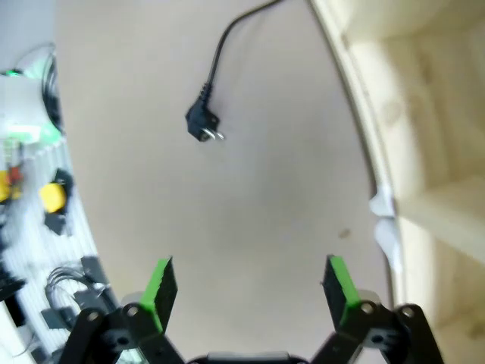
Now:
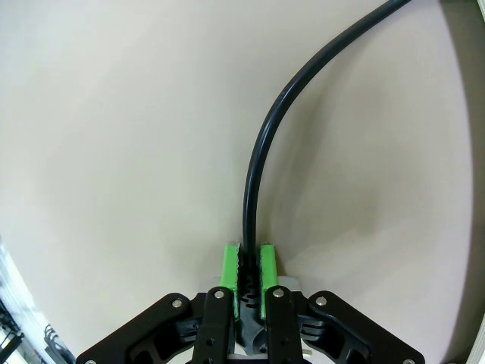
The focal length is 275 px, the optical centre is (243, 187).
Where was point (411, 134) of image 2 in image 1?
[292, 40]
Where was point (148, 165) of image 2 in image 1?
[181, 61]
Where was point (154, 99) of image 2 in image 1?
[187, 36]
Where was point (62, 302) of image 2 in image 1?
[101, 164]
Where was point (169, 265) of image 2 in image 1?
[184, 109]
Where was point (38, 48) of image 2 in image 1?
[127, 17]
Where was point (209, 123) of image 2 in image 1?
[209, 43]
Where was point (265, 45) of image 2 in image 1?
[232, 16]
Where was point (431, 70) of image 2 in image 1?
[299, 17]
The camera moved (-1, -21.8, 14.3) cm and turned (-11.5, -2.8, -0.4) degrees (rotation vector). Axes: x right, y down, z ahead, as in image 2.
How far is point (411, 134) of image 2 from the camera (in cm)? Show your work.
In image 1: (292, 40)
Lens distortion: too large to triangulate
Depth by eye ≈ 12.4 cm
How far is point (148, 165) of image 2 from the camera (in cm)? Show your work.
In image 1: (181, 61)
Lens distortion: too large to triangulate
Depth by eye ≈ 15.3 cm
